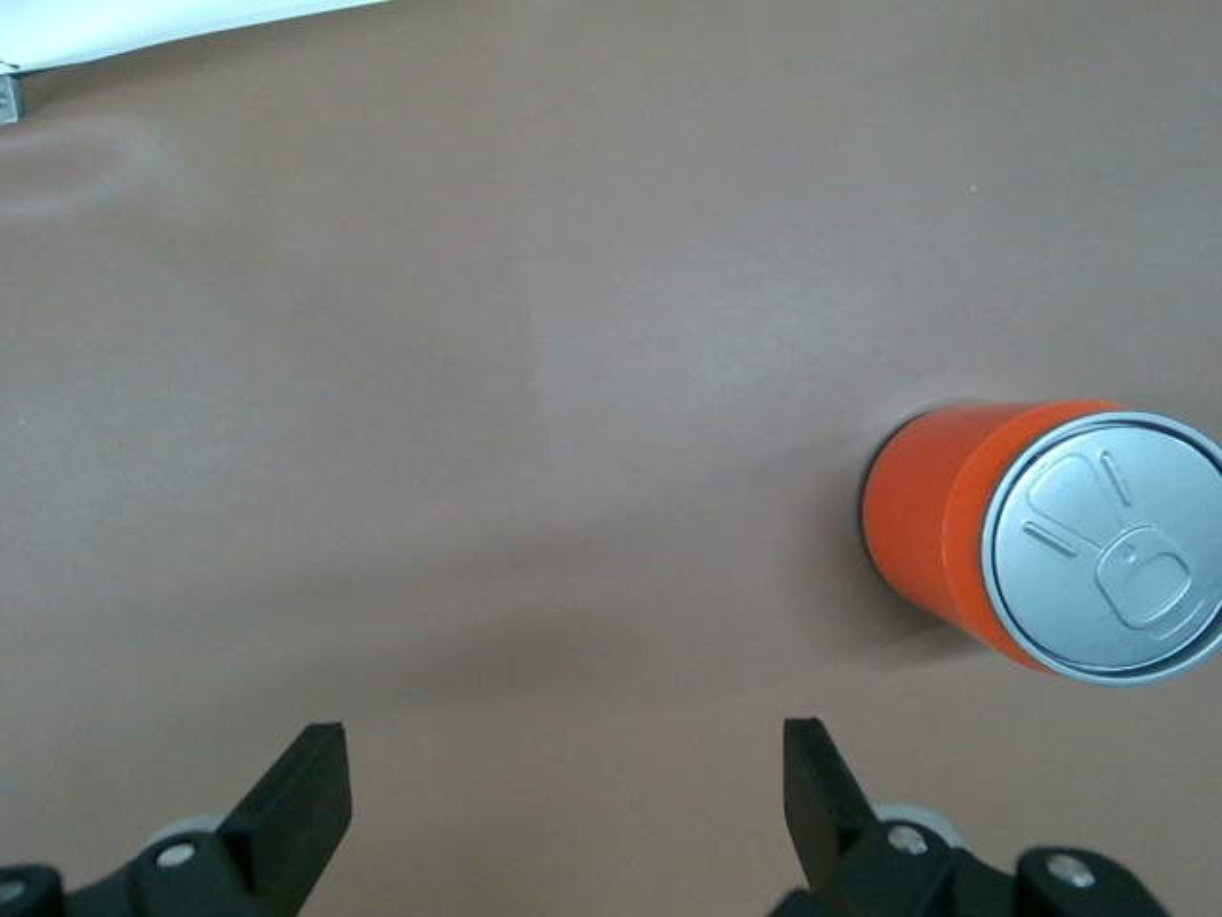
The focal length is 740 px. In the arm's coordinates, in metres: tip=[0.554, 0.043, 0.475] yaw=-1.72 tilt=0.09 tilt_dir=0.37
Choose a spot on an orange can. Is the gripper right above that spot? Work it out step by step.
Orange can: pixel (1041, 537)
Spot straight below the gripper: (622, 507)
Gap right in the image ≈ 0.256 m
Gap up in the image ≈ 0.000 m
Image right, in the arm's axes = (cos(yaw), sin(yaw)) = (cos(-1.72), sin(-1.72)) = (-0.149, -0.989)
Image up, in the arm's axes = (-sin(yaw), cos(yaw)) = (0.989, -0.149)
Move = gap right × image right + gap up × image up = 0.256 × (-0.149, -0.989) + 0.000 × (0.989, -0.149) = (-0.038, -0.253) m
Goal = tip + move = (0.554, 0.043) + (-0.038, -0.253) = (0.516, -0.210) m
Length of the move = √((-0.038)² + (-0.253)²) = 0.256 m
Lined up (within 0.02 m)? 0.256 ≥ 0.02, so no
